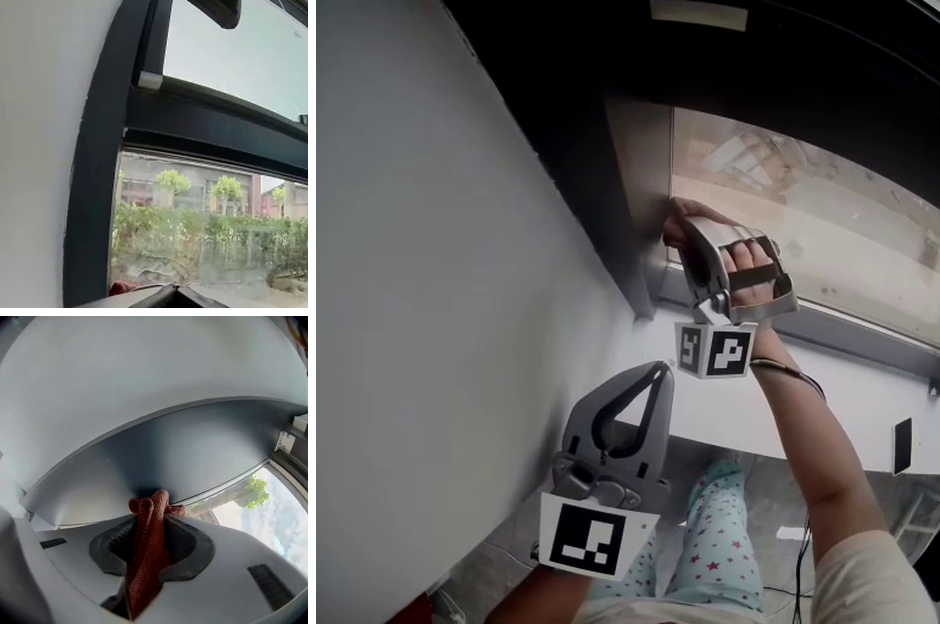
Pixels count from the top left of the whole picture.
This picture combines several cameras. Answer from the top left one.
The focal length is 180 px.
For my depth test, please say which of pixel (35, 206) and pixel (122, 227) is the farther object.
pixel (122, 227)
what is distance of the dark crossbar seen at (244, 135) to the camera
29.2 centimetres
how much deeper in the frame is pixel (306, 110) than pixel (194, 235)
11.2 centimetres
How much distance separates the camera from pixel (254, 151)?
28.8 centimetres
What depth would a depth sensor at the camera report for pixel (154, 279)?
29.5 centimetres
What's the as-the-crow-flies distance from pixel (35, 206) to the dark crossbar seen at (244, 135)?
30.7 centimetres
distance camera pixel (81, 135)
18.9 centimetres
